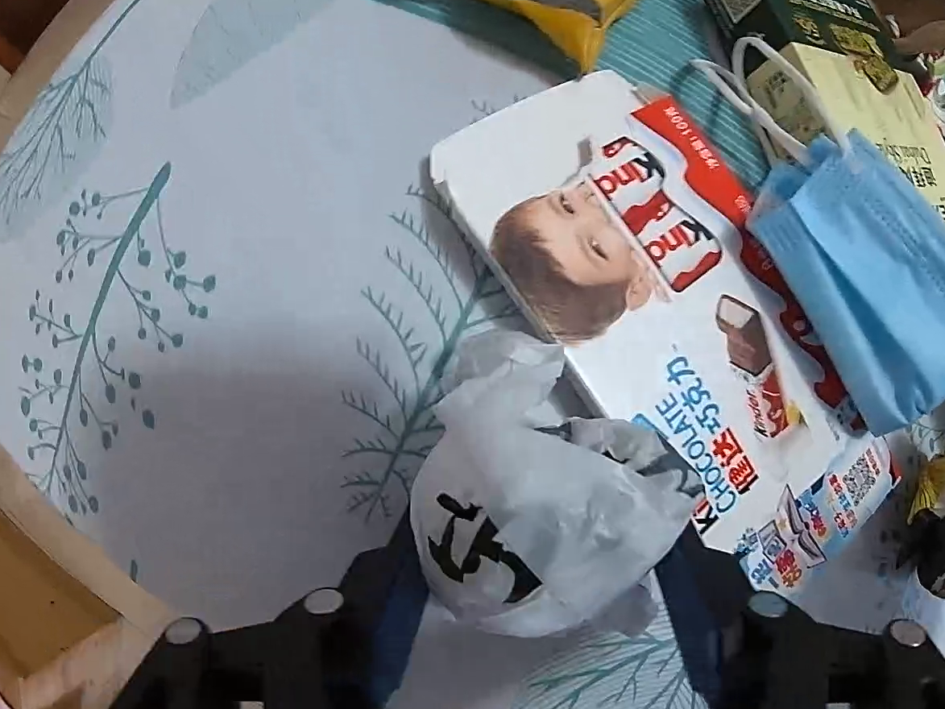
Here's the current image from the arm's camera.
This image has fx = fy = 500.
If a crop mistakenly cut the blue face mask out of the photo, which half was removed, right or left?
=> right
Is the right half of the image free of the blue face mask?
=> no
